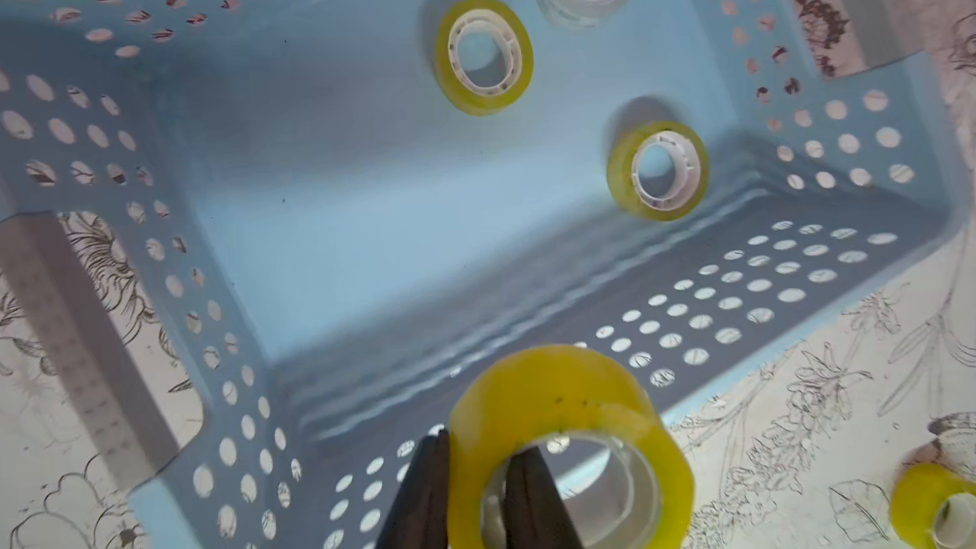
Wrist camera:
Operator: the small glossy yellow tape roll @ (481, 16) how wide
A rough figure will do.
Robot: 0.05 m.
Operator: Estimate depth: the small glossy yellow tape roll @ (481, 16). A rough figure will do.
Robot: 0.20 m.
